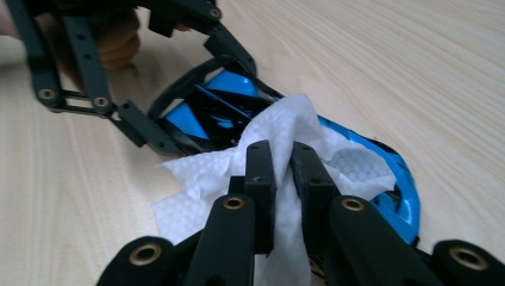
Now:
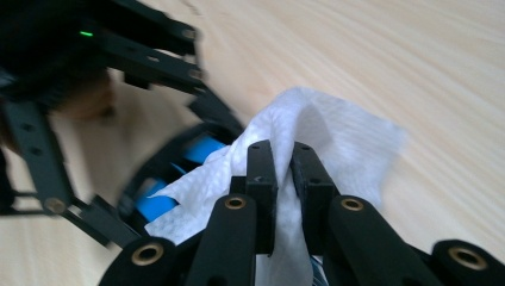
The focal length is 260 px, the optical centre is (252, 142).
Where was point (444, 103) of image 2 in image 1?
[444, 59]
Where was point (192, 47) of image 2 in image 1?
moved
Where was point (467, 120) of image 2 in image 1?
[463, 72]
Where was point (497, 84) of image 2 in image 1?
[492, 43]
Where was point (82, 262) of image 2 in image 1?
[127, 179]
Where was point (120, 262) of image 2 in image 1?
on the gripper
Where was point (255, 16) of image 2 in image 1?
out of view
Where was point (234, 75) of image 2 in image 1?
[254, 40]
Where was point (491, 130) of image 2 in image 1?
[484, 78]
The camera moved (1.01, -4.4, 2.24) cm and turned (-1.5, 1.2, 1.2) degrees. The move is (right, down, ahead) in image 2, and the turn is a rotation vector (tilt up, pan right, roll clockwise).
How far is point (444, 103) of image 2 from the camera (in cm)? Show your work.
Same point in image 1: (444, 59)
Lens distortion: small
Without the rotation = (444, 59) rotated by (1.5, -1.2, -1.2) degrees = (436, 49)
Disparity in y = 49 - 103 = -54 px
Pixels from centre = 49 - 142 = -93 px
Depth = (focal length * move down - pixels from centre * move ahead) / disparity = (260 * (-4.4) - (-93) * 2.24) / (-54) = (-1144 - (-208.32)) / (-54) = -935.68 / (-54) = 17.3 cm
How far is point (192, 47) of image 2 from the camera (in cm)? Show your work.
Same point in image 1: it moved, so can't triangulate
Depth ≈ 14.3 cm
